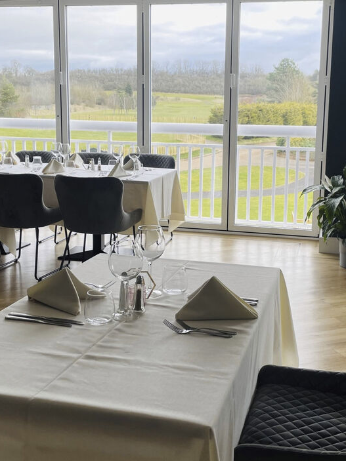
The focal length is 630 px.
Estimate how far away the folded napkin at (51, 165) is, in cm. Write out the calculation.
Edge pixels: (41, 170), (64, 170)
Physical size ≈ 18.3 cm
Apparent size = 64 - 41 = 23 px
Depth = focal length · physical size / apparent size = 630 · 18.3 / 23 = 501.3 cm
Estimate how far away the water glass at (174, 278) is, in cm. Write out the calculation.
Edge pixels: (174, 264), (174, 295)
Physical size ≈ 10.4 cm
Apparent size = 295 - 264 = 31 px
Depth = focal length · physical size / apparent size = 630 · 10.4 / 31 = 211.4 cm
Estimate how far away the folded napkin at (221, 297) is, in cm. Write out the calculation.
Edge pixels: (175, 314), (258, 314)
Physical size ≈ 25.4 cm
Apparent size = 258 - 175 = 83 px
Depth = focal length · physical size / apparent size = 630 · 25.4 / 83 = 192.8 cm
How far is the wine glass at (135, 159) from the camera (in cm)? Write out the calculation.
Edge pixels: (134, 146), (135, 170)
Physical size ≈ 20.5 cm
Apparent size = √((135 - 134)² + (170 - 146)²) = 24 px
Depth = focal length · physical size / apparent size = 630 · 20.5 / 24 = 538.1 cm
